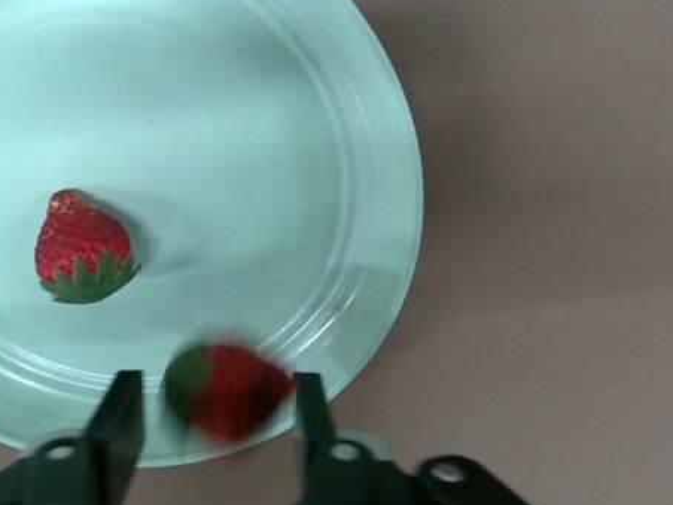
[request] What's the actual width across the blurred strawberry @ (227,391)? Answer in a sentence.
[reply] The physical width of the blurred strawberry @ (227,391) comes out to 0.03 m.
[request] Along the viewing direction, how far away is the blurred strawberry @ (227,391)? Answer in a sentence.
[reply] The blurred strawberry @ (227,391) sits 0.15 m from the camera.
